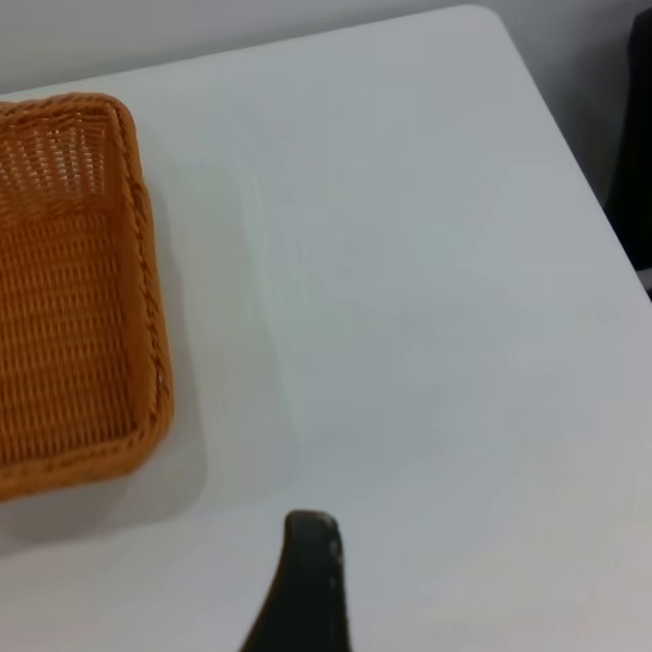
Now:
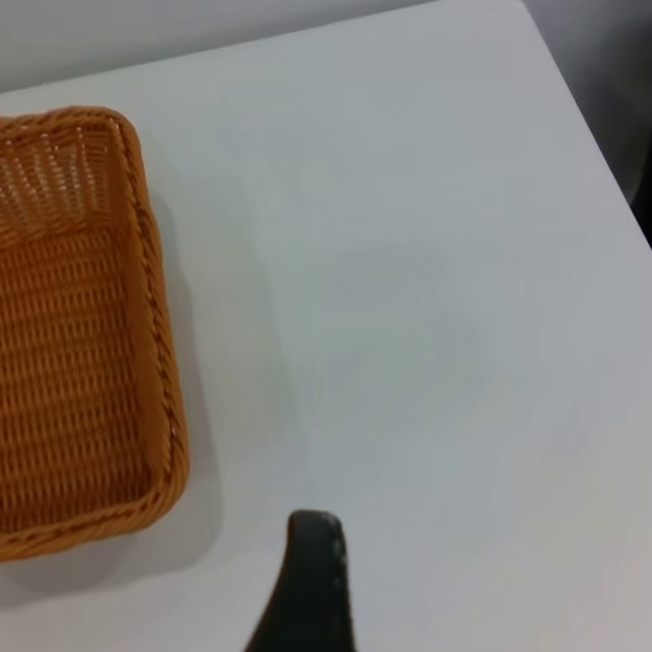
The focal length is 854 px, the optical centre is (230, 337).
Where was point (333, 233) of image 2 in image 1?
[316, 216]
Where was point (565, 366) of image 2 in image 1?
[532, 336]
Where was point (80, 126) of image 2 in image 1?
[80, 110]
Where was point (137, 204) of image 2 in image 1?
[131, 179]
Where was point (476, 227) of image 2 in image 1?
[451, 212]
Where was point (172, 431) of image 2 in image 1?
[159, 378]
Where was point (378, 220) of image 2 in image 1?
[359, 205]
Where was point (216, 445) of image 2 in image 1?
[201, 407]
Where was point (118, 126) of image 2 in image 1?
[115, 110]
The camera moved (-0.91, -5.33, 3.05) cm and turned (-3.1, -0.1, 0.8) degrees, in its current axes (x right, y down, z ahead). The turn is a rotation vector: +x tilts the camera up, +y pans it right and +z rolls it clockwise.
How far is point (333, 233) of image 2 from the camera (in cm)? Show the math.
Same point in image 1: (316, 216)
Lens distortion: small
Corrected for the turn = (316, 216) rotated by (3.1, 0.1, -0.8) degrees = (316, 167)
Disparity in y = 167 - 233 = -66 px
Pixels from centre = 167 - 337 = -170 px
Depth = (focal length × move down - pixels from centre × move ahead) / disparity = (854 × (-5.33) - (-170) × 3.05) / (-66) = (-4551.82 - (-518.5)) / (-66) = -4033.32 / (-66) = 61.1 cm
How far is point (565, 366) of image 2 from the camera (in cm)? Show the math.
Same point in image 1: (532, 336)
Lens distortion: small
Corrected for the turn = (532, 336) rotated by (3.1, 0.1, -0.8) degrees = (534, 285)
Disparity in y = 285 - 366 = -81 px
Pixels from centre = 285 - 337 = -52 px
Depth = (focal length × move down - pixels from centre × move ahead) / disparity = (854 × (-5.33) - (-52) × 3.05) / (-81) = (-4551.82 - (-158.6)) / (-81) = -4393.22 / (-81) = 54.2 cm
